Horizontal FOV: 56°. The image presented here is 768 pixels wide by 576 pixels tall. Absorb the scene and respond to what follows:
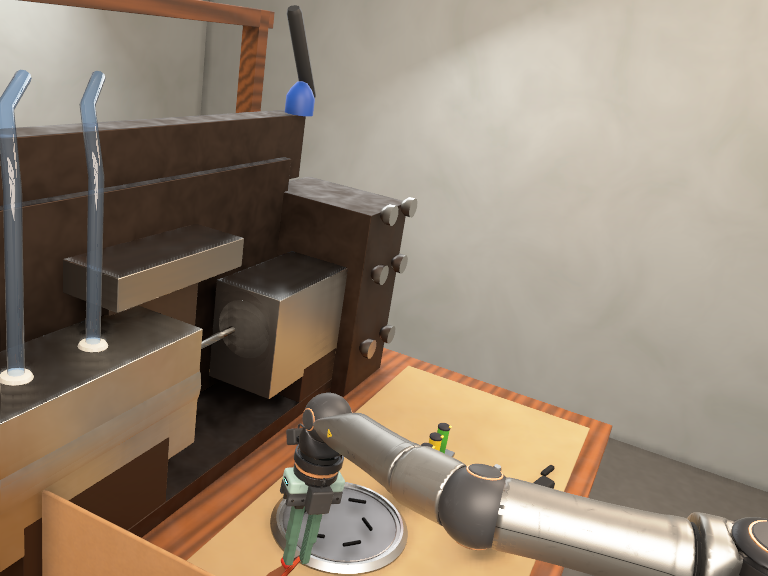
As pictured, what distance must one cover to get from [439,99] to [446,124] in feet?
0.380

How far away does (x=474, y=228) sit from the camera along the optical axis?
3.387m

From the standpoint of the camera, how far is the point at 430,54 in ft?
10.724

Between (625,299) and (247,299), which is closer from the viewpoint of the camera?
(247,299)

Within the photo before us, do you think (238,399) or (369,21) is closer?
(238,399)

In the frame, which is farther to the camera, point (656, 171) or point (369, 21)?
point (369, 21)

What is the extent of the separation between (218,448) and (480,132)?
2188 mm

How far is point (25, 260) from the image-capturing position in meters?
1.127

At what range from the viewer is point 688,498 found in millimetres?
2986

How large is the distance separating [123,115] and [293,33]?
1.985 metres

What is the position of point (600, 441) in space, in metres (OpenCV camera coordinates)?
(0.548, 0.388, 1.843)

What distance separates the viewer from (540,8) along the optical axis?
302.5 centimetres

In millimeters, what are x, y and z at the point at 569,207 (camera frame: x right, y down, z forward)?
(810, -351, 3179)

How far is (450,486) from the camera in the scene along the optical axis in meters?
0.779

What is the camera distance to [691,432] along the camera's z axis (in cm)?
320.1

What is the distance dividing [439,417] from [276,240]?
59.9 cm

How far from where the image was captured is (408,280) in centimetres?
359.9

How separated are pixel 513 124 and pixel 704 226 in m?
0.901

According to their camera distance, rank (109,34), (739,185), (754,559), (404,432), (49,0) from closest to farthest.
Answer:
(754,559)
(49,0)
(404,432)
(739,185)
(109,34)

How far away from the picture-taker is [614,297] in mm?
3195

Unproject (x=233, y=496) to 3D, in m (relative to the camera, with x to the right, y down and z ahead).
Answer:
(-0.293, 0.405, 1.416)

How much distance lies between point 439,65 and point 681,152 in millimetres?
1102

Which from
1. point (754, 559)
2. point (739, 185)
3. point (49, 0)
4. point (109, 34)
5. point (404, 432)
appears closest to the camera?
point (754, 559)
